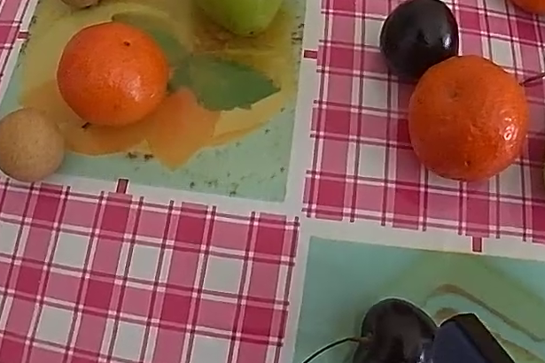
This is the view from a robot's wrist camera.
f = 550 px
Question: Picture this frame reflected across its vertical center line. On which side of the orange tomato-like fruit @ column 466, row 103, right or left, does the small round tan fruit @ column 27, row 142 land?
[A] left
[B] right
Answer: B

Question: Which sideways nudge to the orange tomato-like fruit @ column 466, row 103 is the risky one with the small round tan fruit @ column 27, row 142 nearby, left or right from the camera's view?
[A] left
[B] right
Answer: A

